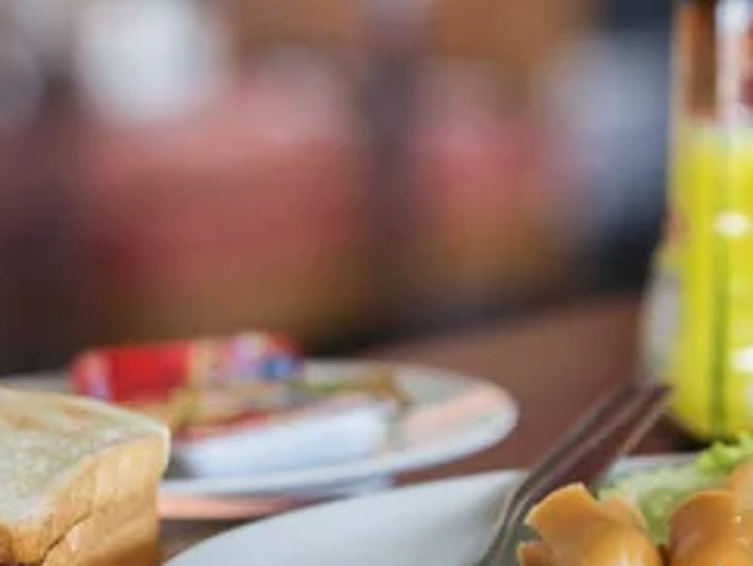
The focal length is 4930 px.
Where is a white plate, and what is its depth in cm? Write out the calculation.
Position in the image: (402, 449)
Edges: (17, 380), (514, 412)
Size in the image = √((514 - 17)² + (412 - 380)²) = 498 px
Physical size ≈ 14.0 cm
Distance = focal length · physical size / size in the image = 4930 · 14.0 / 498 = 138.6 cm
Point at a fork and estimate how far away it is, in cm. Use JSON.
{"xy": [511, 517], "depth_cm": 118.4}
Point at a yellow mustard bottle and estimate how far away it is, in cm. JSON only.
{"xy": [735, 200], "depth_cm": 142.7}
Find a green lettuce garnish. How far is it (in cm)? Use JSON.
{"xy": [735, 452], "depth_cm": 122.7}
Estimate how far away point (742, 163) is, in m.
1.43
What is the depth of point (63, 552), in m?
1.16
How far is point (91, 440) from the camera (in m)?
1.18
